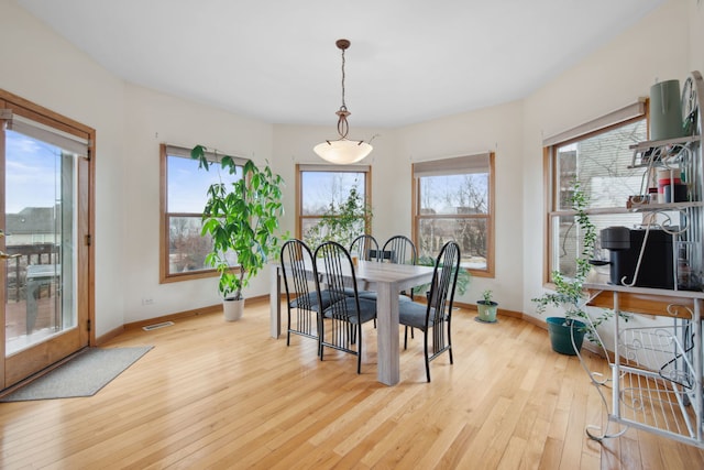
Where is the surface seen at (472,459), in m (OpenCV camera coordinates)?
(0.60, 1.12, 1.61)

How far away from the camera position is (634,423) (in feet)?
5.37

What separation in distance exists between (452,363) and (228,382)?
1.79m

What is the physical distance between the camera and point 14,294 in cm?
236

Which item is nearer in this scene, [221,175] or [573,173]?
[573,173]

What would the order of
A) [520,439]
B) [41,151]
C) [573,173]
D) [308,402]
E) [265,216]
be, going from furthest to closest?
[265,216] > [573,173] > [41,151] > [308,402] > [520,439]

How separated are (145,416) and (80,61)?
3058 millimetres

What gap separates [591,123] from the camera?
9.61 feet

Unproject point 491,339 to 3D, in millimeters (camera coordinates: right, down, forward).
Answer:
(1410, 1059, 3291)

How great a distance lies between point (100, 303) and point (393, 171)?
4.04 m

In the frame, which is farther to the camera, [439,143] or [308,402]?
[439,143]

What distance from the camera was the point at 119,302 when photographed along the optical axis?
3492mm

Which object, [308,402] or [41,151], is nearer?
[308,402]

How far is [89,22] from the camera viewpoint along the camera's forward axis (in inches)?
98.3

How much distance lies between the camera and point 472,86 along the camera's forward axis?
142 inches

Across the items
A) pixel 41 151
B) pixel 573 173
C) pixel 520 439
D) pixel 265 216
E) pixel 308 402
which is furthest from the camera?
pixel 265 216

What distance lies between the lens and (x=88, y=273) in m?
3.05

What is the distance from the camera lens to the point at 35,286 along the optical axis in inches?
100

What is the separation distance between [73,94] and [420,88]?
3.35 m

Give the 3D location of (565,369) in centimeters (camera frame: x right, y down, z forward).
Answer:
(172, 108, 261)

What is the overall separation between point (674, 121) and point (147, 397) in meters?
3.54

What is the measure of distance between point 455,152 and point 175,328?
4165 millimetres

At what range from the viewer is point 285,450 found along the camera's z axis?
5.50ft
